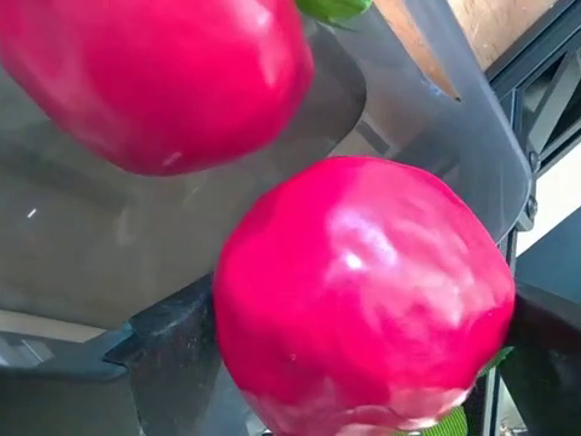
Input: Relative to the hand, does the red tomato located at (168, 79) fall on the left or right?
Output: left
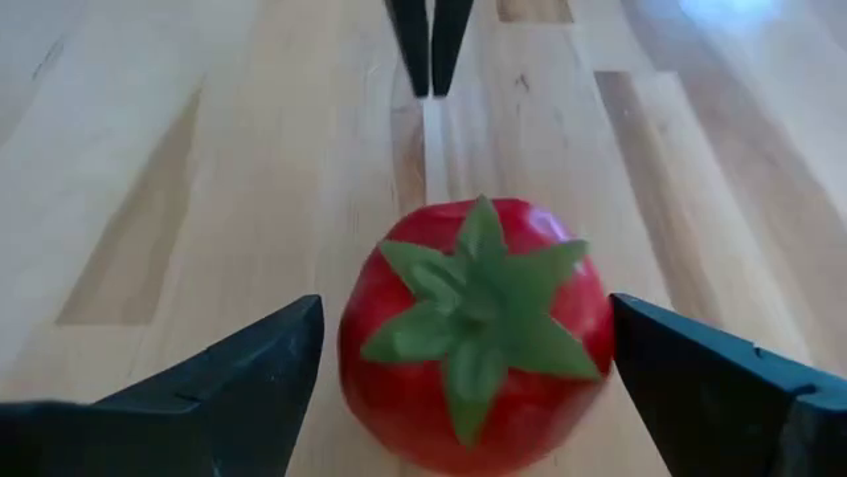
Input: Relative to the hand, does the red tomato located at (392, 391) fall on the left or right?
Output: left
